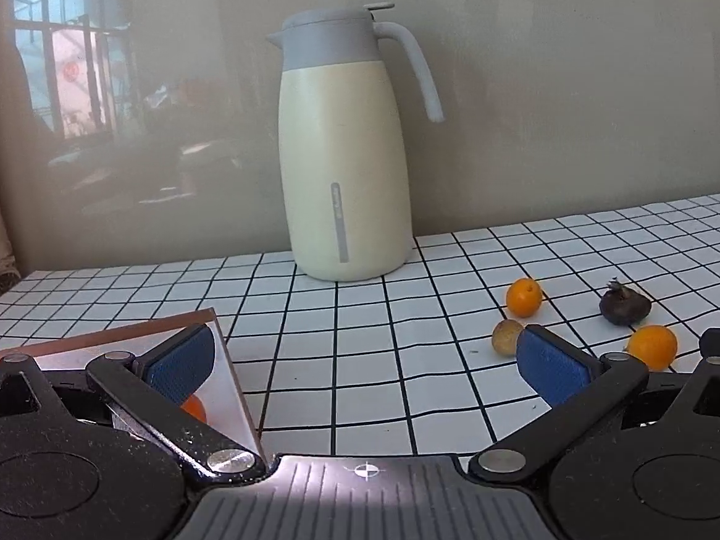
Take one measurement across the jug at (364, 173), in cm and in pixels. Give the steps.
Real size ≈ 26.8 cm
Edges: (349, 8), (374, 276)
Size in pixels = √((374 - 349)² + (276 - 8)²) = 269 px
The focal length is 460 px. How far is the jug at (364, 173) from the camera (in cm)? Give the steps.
Depth = focal length × real size / size in pixels = 460 × 26.8 / 269 = 45.8 cm
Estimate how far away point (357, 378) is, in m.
0.318
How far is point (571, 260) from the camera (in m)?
0.457
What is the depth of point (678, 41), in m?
0.541
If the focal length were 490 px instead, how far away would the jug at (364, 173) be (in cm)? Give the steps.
Depth = focal length × real size / size in pixels = 490 × 26.8 / 269 = 48.8 cm
